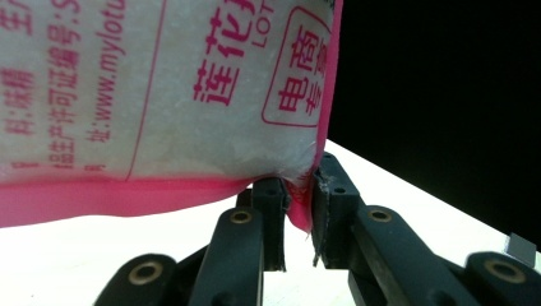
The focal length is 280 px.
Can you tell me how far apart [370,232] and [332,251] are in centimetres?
2.0

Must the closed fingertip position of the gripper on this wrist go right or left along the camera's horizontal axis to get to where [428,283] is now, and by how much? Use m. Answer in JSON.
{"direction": "right", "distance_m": 0.018}

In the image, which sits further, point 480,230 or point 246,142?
point 480,230

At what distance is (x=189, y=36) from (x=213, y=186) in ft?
0.139

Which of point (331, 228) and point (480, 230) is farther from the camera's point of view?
point (480, 230)

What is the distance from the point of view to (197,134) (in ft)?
0.229

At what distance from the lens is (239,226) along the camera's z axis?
0.067 m

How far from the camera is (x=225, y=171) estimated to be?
0.078m

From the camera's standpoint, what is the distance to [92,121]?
61 millimetres

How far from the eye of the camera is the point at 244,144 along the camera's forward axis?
2.99 inches

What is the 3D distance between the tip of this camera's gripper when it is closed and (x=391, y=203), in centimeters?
20.5

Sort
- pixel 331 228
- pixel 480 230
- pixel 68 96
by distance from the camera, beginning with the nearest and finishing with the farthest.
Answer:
pixel 68 96 → pixel 331 228 → pixel 480 230

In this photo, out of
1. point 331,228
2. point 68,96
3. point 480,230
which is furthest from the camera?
point 480,230

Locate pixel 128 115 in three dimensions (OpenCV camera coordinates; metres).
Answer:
(-0.032, -0.009, 0.062)

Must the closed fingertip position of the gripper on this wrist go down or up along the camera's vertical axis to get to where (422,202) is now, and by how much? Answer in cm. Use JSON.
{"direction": "down", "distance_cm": 4.5}

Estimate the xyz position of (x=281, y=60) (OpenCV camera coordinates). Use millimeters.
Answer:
(3, -23, 67)

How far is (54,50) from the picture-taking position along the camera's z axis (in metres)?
0.052

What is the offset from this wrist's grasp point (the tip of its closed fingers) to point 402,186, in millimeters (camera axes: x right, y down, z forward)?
(141, 31, 202)

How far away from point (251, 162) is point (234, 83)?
0.078 ft

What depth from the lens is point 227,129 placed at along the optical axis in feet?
0.236

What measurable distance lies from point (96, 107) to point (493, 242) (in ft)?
1.084

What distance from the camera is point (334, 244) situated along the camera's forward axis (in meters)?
0.079

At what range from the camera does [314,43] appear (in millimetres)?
68

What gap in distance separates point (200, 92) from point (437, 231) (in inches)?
10.59

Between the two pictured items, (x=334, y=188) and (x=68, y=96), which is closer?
(x=68, y=96)

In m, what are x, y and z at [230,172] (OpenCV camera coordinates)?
(-0.012, 0.006, 0.079)
